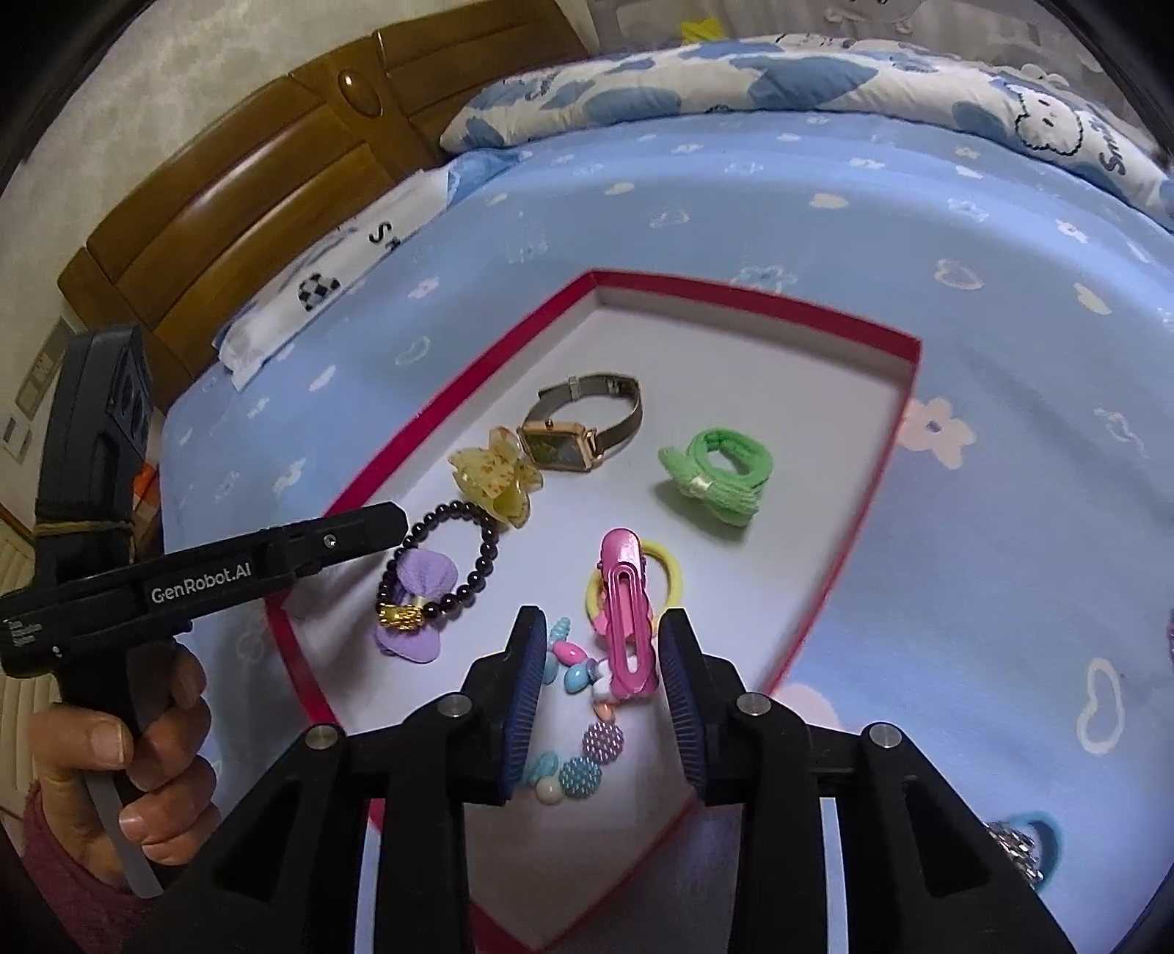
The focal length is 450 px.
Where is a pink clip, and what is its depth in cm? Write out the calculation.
Position in the image: (621, 561)
Opposite edges: (601, 615), (651, 611)
Size in pixels = √((651 - 601)² + (615 - 611)²) = 50 px
Physical size ≈ 1.7 cm
Distance from the camera = focal length · physical size / size in pixels = 450 · 1.7 / 50 = 15.3 cm
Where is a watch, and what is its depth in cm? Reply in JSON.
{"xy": [556, 445], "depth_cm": 20.6}
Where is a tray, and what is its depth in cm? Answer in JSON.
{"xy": [817, 382], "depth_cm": 19.7}
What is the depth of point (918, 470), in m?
0.157
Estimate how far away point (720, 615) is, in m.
0.153
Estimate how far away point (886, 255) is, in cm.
23.3
